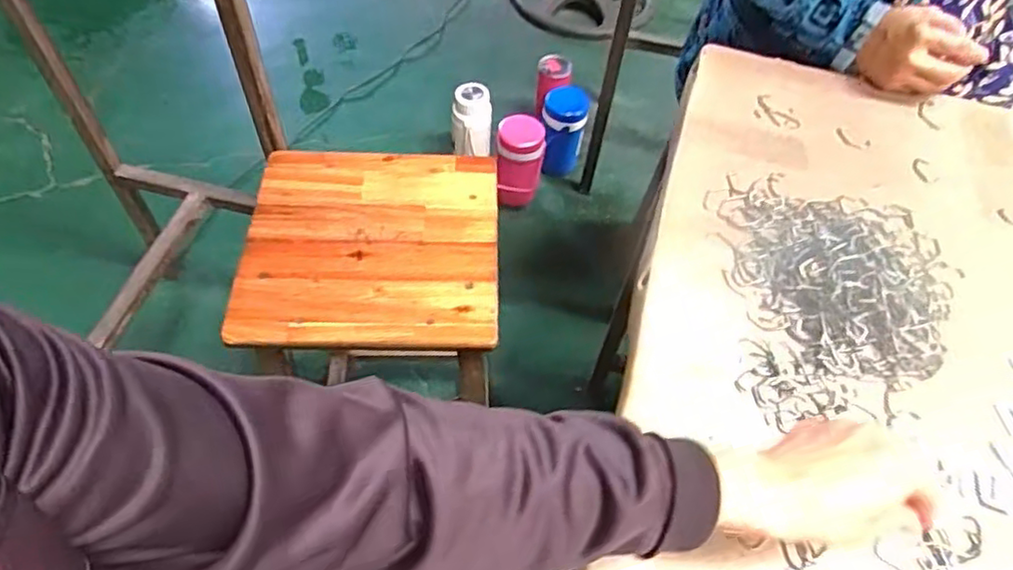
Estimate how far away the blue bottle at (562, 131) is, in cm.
166.4
